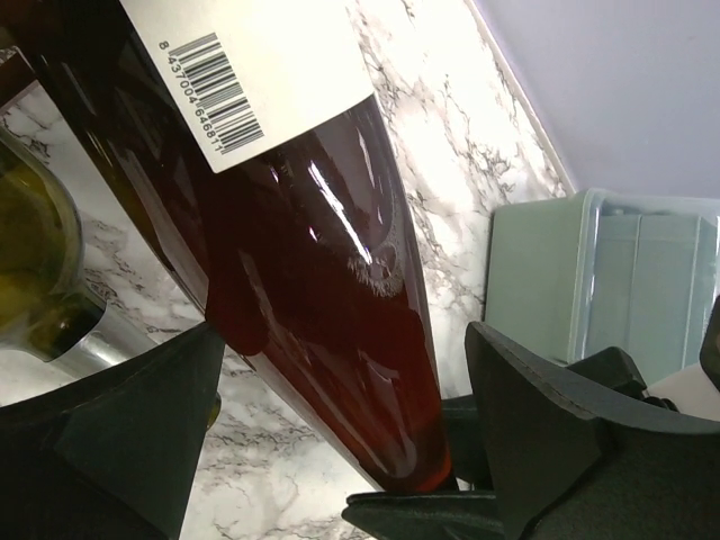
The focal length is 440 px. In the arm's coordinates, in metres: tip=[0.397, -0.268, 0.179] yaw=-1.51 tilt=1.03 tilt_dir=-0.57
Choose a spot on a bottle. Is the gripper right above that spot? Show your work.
Bottle: at (223, 111)
Spot straight below the gripper: (343, 331)
Error right in the picture ≈ -0.055 m
Error up in the picture ≈ 0.058 m
Picture right, in the arm's axes = (cos(yaw), sin(yaw)) = (cos(-1.51), sin(-1.51)) = (0.061, -0.998)
Picture up, in the arm's axes = (-sin(yaw), cos(yaw)) = (0.998, 0.061)
Move = error right * picture right + error up * picture up = -0.055 * (0.061, -0.998) + 0.058 * (0.998, 0.061) = (0.055, 0.058) m
New position = tip + move = (0.397, -0.268) + (0.055, 0.058) = (0.452, -0.210) m
Distance to move = sqrt(0.055^2 + 0.058^2) = 0.080 m
Lined up (within 0.02 m)? 0.080 >= 0.02, so no
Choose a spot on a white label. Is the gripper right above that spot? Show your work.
White label: at (255, 72)
Spot straight below the gripper: (343, 331)
Error right in the picture ≈ -0.050 m
Error up in the picture ≈ 0.066 m
Picture right, in the arm's axes = (cos(yaw), sin(yaw)) = (cos(-1.51), sin(-1.51)) = (0.061, -0.998)
Picture up, in the arm's axes = (-sin(yaw), cos(yaw)) = (0.998, 0.061)
Move = error right * picture right + error up * picture up = -0.050 * (0.061, -0.998) + 0.066 * (0.998, 0.061) = (0.063, 0.054) m
New position = tip + move = (0.397, -0.268) + (0.063, 0.054) = (0.460, -0.214) m
Distance to move = sqrt(0.063^2 + 0.054^2) = 0.083 m
Lined up (within 0.02 m)? 0.083 >= 0.02, so no
